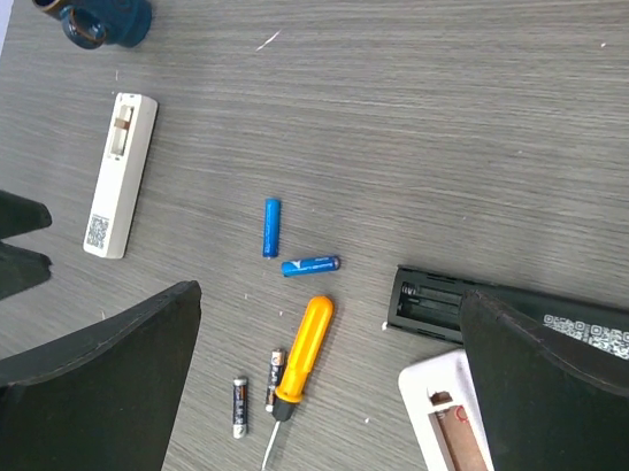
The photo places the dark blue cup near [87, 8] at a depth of 0.385 meters.
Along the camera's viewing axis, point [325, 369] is 0.304 meters out.
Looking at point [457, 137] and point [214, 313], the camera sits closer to point [457, 137].
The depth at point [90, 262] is 0.445 meters.
